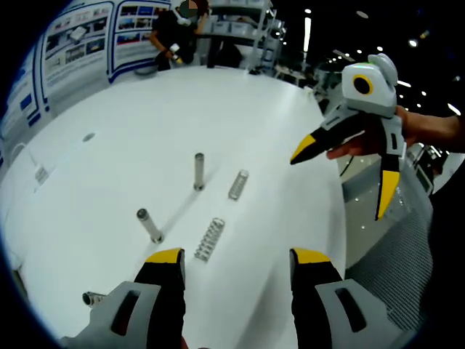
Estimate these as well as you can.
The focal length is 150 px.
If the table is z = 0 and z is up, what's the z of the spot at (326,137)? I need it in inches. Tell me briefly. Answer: Its height is 4.2 inches.
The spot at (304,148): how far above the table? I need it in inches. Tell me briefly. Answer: It's 3.3 inches up.
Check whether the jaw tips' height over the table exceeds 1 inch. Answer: yes
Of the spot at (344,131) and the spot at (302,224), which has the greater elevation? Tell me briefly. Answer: It's the spot at (344,131).
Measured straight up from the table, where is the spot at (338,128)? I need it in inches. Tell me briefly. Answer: It's 4.9 inches up.
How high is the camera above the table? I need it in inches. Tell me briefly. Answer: The camera is at 6.8 inches.
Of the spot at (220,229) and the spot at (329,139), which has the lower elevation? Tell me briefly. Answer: The spot at (220,229) is lower.
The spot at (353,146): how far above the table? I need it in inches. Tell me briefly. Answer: It's 4.4 inches up.
